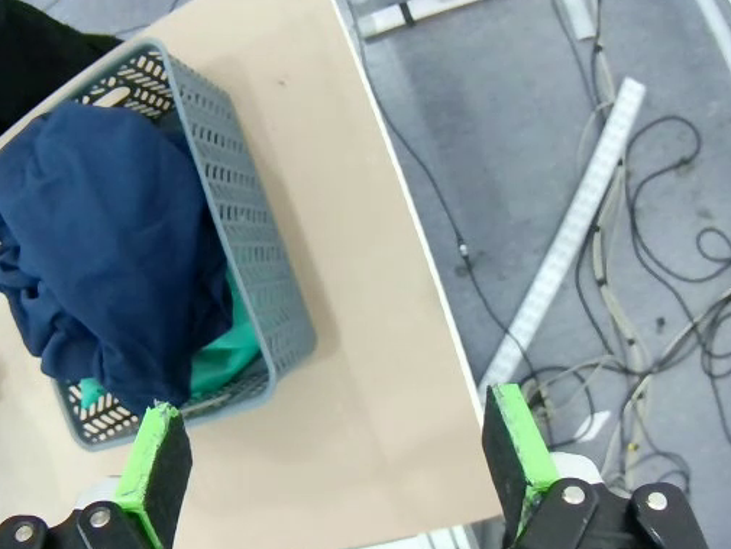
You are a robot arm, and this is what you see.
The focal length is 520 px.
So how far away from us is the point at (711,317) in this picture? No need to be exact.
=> ~118 centimetres
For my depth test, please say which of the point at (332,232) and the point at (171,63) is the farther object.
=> The point at (332,232)
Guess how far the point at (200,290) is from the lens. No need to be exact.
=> ~37 centimetres
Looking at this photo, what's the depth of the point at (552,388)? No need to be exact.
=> ~130 centimetres
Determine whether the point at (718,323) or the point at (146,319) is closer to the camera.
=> The point at (146,319)
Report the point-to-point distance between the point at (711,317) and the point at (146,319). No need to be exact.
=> ~137 centimetres
